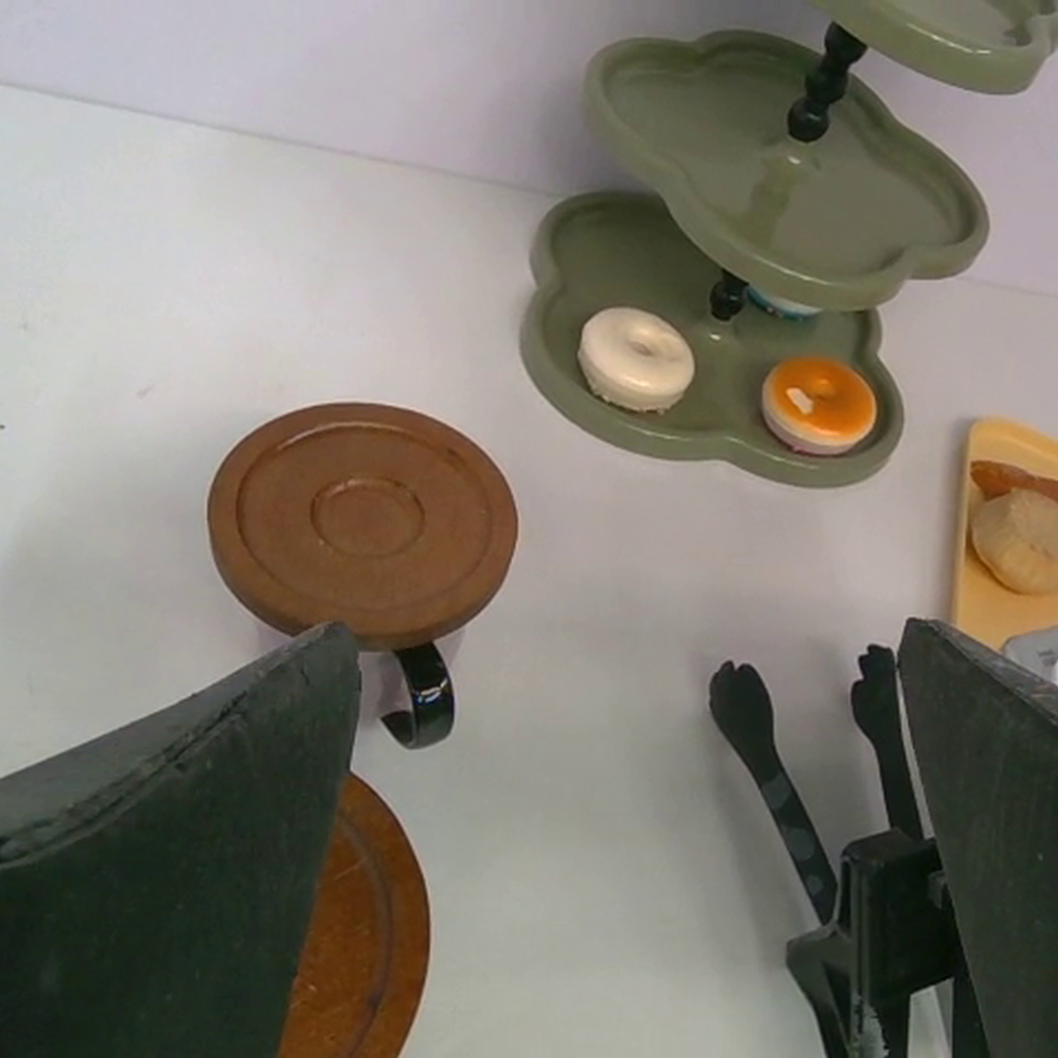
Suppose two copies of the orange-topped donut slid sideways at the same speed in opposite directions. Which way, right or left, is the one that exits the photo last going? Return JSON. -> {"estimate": "left"}
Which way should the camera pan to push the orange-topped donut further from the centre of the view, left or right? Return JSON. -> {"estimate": "left"}
